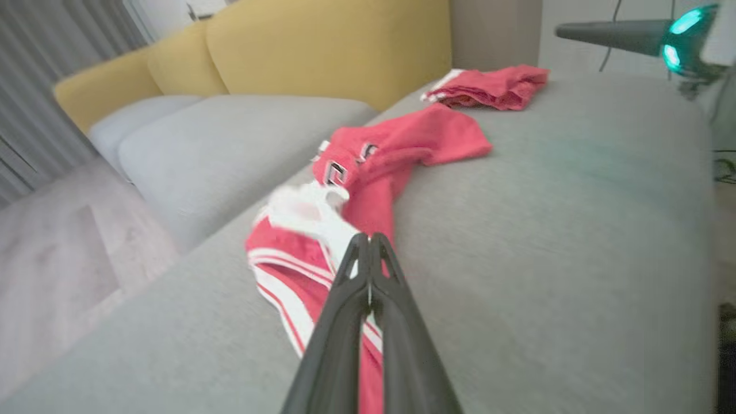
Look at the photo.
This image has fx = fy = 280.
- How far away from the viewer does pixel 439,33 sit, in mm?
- 796 millimeters
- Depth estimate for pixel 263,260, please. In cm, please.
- 25.8 centimeters
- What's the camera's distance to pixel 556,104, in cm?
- 41.8 centimeters
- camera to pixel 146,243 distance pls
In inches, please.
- 44.5 inches
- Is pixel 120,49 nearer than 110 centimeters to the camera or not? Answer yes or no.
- No
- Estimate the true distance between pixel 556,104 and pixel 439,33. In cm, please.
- 52.9 centimeters
